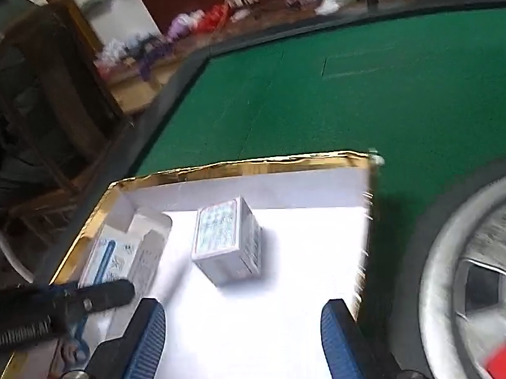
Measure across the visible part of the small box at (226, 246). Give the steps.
Real size ≈ 5.4 cm
Opposite edges: (218, 203), (234, 282)
Size in the image = sqrt((234 - 218)^2 + (282 - 203)^2) = 81 px
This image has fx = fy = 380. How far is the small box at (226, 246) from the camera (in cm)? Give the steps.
Depth = focal length * real size / size in the image = 380 * 5.4 / 81 = 25.3 cm
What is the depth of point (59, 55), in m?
0.97
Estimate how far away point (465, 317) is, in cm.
17.3
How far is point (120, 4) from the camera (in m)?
2.24
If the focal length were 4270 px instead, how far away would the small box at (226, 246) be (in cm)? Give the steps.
Depth = focal length * real size / size in the image = 4270 * 5.4 / 81 = 284.7 cm
